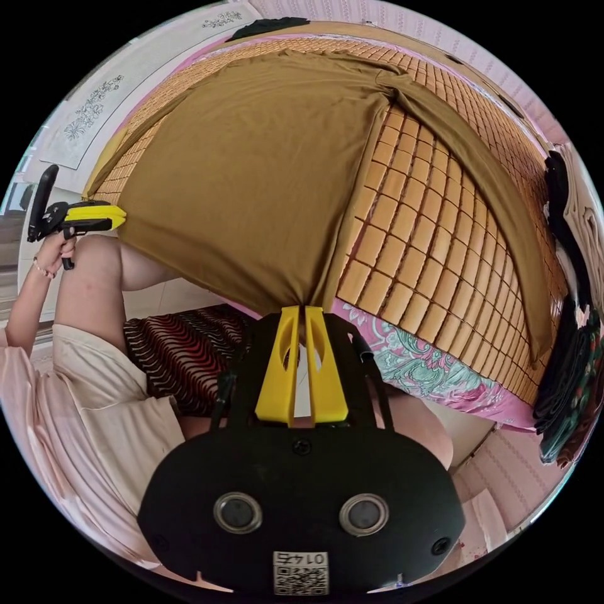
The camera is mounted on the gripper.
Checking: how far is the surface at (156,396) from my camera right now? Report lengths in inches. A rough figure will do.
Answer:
It's about 8 inches away.
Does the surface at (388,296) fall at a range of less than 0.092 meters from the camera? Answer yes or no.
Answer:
no
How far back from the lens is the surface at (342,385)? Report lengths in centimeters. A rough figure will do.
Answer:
7 centimeters from the camera.
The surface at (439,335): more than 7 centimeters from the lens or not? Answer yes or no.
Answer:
yes
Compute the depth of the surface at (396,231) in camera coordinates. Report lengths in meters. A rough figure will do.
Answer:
0.15 meters from the camera.
